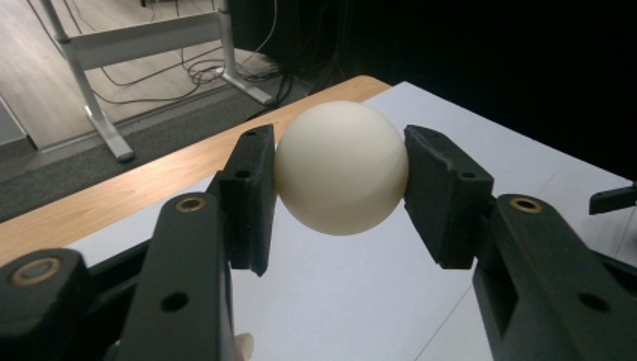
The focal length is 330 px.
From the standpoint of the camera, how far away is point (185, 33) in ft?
5.668

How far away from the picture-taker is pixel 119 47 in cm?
153.0

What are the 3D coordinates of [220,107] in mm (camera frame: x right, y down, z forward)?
(-565, -421, 1875)

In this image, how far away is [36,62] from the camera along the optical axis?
2170 millimetres

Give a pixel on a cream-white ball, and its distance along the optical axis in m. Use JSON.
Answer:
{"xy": [341, 167], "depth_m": 0.099}

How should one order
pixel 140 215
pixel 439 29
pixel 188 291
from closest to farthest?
pixel 188 291 → pixel 140 215 → pixel 439 29

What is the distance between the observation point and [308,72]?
197.5 centimetres

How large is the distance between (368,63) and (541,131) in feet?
2.769

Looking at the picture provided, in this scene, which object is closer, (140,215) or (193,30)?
(140,215)

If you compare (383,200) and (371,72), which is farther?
(371,72)

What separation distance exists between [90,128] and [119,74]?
61.5cm

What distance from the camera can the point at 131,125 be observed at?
1.682 metres

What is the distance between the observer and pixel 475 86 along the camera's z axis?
4.024 ft

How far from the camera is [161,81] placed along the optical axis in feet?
6.735

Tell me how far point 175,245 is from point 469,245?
7.1cm

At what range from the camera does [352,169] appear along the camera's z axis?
0.324ft

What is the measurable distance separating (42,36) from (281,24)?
2.025 metres

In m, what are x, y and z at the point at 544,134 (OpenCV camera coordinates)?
(0.734, -0.149, 1.048)
